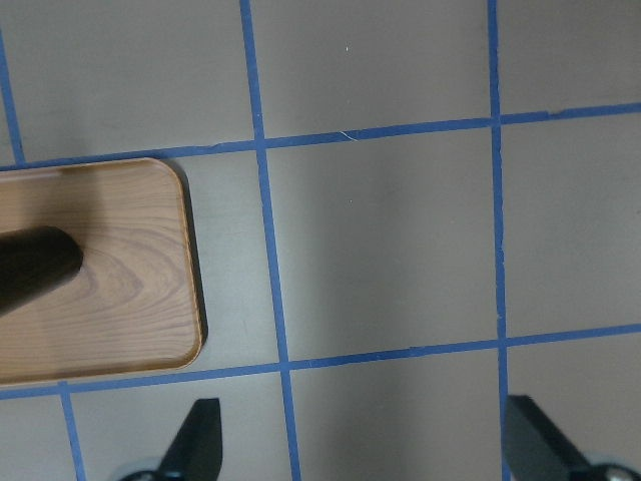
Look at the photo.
<question>Say the depth of the point at x=495, y=440. Answer in inches.</question>
<answer>Approximately 21.2 inches.</answer>
<question>At what distance from the camera does the point at x=486, y=361 appear? Answer in inches.</question>
<answer>Maybe 20.6 inches.</answer>
<question>How much distance lies between the point at x=360, y=360 and the point at x=486, y=361, point to point? Answer in inches.</question>
<answer>5.6 inches or so.</answer>
<question>Estimate depth: the point at x=281, y=247. Answer in inches.</question>
<answer>Roughly 19.5 inches.</answer>
<question>Less than 10 inches from the camera: is that where the point at x=194, y=287 is? (yes/no)</question>
<answer>no</answer>
<question>So how far away from us is the point at x=356, y=349 in this picture? Answer in inches.</question>
<answer>Somewhere near 20.3 inches.</answer>
<question>how far is the point at x=495, y=440 from the point at x=356, y=349 in real life
Answer in inches.</question>
<answer>Roughly 7.8 inches in a straight line.</answer>
<question>What's the straight distance from the point at x=281, y=247 over to the point at x=194, y=287? Answer in inches.</question>
<answer>Estimated: 4.0 inches.</answer>
